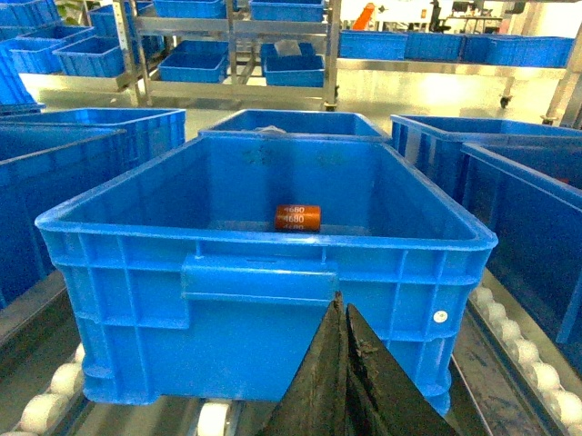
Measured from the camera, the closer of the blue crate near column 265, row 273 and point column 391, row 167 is the blue crate near column 265, row 273.
